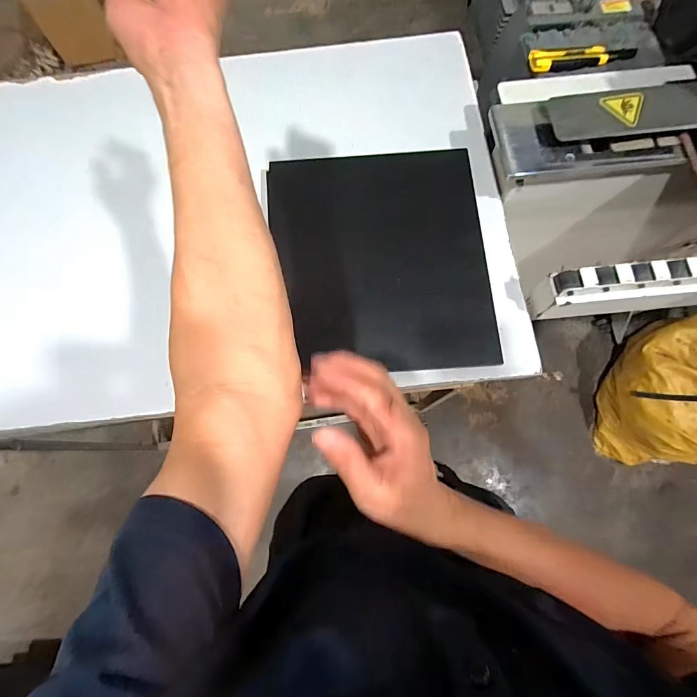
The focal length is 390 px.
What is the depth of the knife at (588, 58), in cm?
65.4
